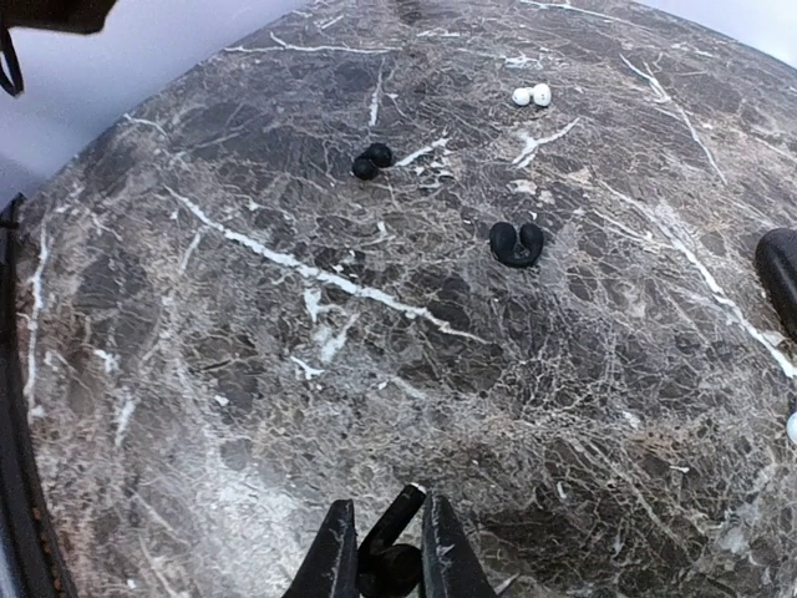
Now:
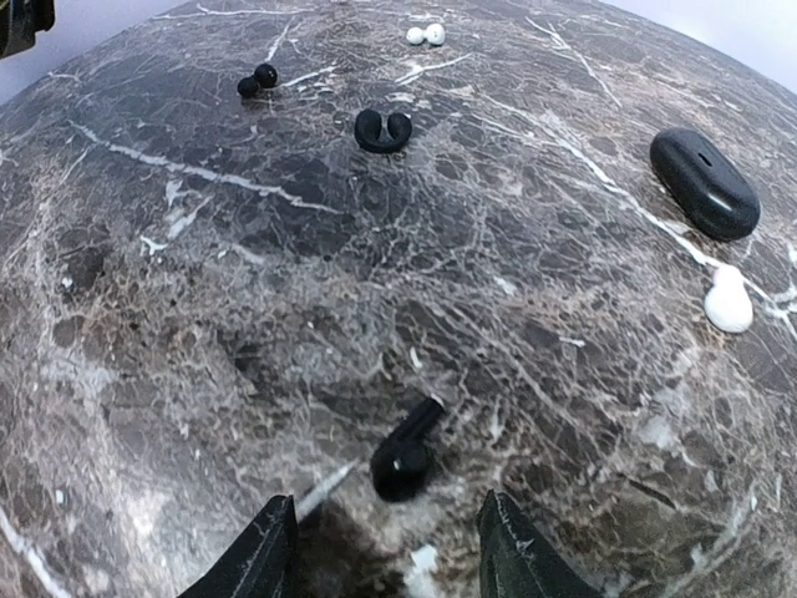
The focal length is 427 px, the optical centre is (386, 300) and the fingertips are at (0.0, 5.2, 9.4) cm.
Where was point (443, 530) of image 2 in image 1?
out of view
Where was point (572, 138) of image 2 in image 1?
[685, 237]
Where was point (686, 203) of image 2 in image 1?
[783, 313]
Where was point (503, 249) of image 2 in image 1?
[630, 381]
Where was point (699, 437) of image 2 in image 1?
[763, 542]
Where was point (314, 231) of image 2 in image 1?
[467, 363]
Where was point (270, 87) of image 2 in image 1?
[386, 167]
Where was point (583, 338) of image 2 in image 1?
[688, 465]
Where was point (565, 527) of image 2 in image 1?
out of view
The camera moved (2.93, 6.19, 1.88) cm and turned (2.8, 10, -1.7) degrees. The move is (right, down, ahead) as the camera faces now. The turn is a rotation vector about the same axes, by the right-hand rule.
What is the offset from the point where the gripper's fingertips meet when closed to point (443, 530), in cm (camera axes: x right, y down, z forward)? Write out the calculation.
Same point in image 1: out of view, so can't triangulate
Depth: about 9.6 cm
Right of the camera: about 1.4 cm
Down from the camera: about 5.8 cm
Offset = (right, down, depth) - fingertips = (1.4, 5.8, 9.6) - (0.0, 5.2, 9.4) = (1.4, 0.6, 0.2) cm
Between the fingers? yes
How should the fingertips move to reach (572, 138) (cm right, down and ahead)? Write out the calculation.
Same point in image 1: (685, 237)
Lens distortion: too large to triangulate
Depth: about 19.0 cm
Right of the camera: about 9.3 cm
Down from the camera: about -8.1 cm
Offset = (right, down, depth) - fingertips = (9.3, -8.1, 19.0) - (0.0, 5.2, 9.4) = (9.3, -13.3, 9.6) cm
Between the fingers? no
